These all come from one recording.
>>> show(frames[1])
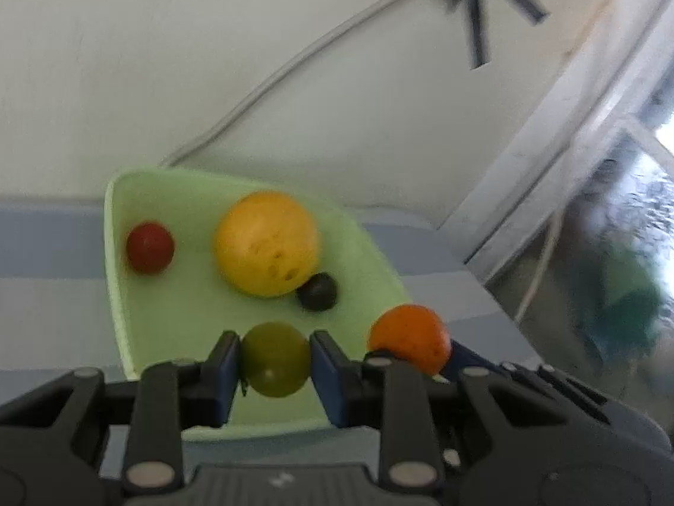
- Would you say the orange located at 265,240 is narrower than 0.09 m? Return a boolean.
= True
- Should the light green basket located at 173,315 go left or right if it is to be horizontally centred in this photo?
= right
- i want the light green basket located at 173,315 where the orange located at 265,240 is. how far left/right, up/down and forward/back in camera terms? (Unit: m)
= right: 0.053, up: 0.043, back: 0.001
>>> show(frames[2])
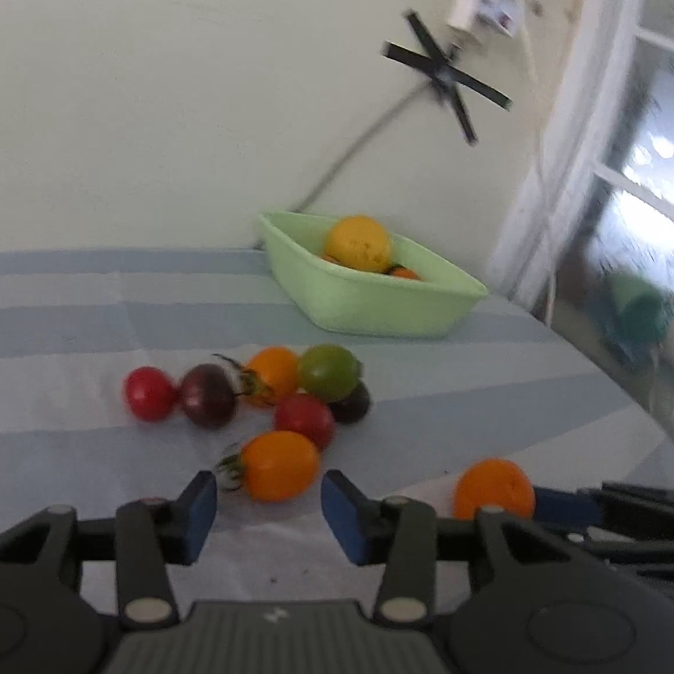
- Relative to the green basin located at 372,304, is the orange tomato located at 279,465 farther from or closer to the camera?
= closer
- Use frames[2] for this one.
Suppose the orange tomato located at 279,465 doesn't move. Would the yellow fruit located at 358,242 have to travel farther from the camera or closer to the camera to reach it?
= closer
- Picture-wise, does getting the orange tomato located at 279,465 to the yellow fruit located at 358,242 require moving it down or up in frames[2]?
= up
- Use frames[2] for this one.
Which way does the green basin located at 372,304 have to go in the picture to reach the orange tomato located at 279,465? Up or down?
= down
